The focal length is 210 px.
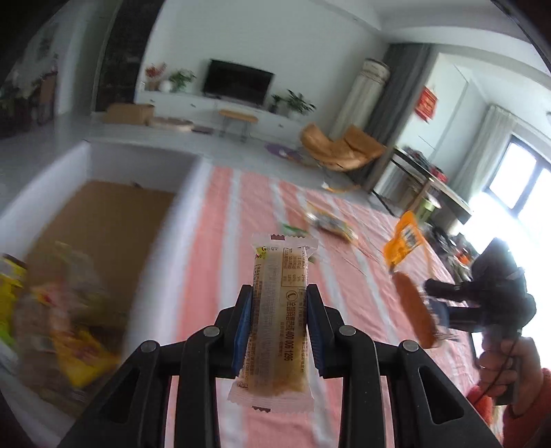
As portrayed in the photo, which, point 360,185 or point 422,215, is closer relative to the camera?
point 422,215

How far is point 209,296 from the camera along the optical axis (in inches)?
11.50

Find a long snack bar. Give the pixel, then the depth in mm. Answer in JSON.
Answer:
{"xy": [275, 316], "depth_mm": 114}

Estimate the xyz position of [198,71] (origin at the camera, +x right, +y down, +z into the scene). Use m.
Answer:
(-1.027, -2.151, 1.991)

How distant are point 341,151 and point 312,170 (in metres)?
0.533

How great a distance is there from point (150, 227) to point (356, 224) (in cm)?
55.5

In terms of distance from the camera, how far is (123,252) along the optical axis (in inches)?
10.97

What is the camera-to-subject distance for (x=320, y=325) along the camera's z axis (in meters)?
0.086

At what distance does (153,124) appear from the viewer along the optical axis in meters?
1.998

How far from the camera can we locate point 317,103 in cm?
249.3

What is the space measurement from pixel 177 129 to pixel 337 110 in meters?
2.171

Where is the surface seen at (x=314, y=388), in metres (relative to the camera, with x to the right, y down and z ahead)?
(0.050, 0.204, 0.231)

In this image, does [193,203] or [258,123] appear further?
[258,123]

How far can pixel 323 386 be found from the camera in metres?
0.235

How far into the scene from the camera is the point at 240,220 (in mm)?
449

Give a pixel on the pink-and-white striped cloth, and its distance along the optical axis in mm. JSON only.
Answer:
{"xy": [220, 241], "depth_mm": 384}

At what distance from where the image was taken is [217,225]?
16.23 inches

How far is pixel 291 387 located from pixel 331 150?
2258mm

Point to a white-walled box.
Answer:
(161,241)

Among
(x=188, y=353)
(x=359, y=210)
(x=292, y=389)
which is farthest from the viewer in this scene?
(x=359, y=210)
